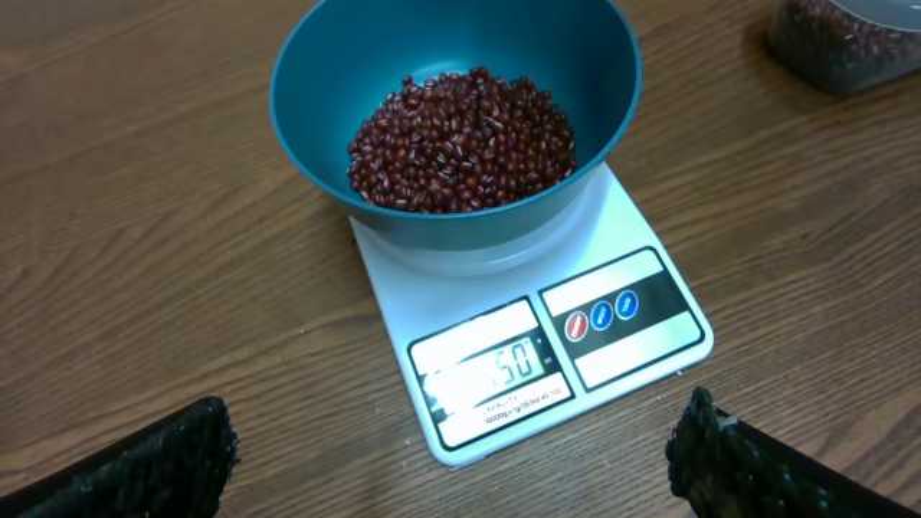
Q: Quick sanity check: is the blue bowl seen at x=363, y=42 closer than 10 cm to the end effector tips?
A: No.
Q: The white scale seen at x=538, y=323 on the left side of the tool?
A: No.
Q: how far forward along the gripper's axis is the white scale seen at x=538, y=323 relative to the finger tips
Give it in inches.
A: Roughly 5 in.
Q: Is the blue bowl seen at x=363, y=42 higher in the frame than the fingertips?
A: Yes.
